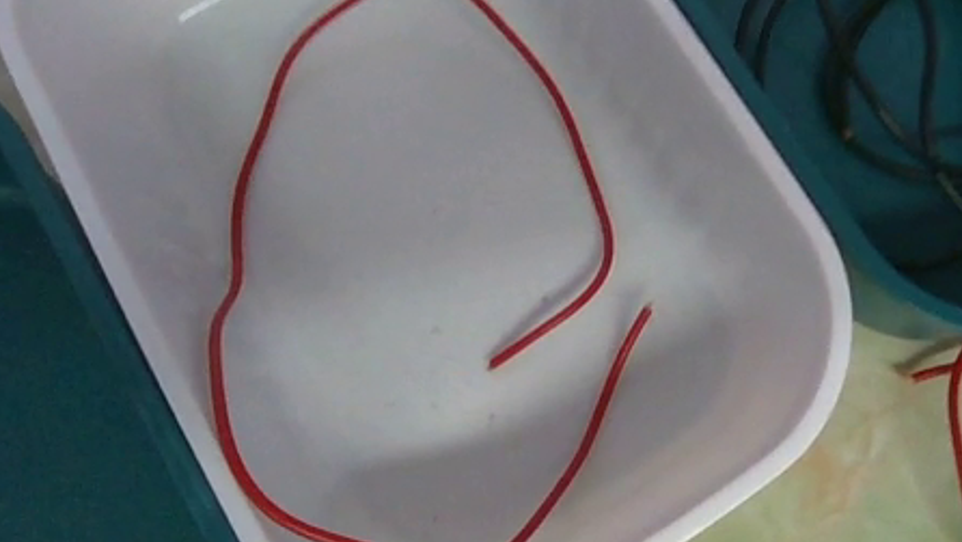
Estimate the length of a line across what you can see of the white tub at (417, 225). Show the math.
True size ~ 16.3 cm
Edges: (138, 337), (695, 37)
Size in pixels = sqrt((695 - 138)**2 + (337 - 37)**2) = 633 px
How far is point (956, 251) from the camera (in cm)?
28.3
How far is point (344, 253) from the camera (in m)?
0.277
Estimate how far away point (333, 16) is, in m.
0.294
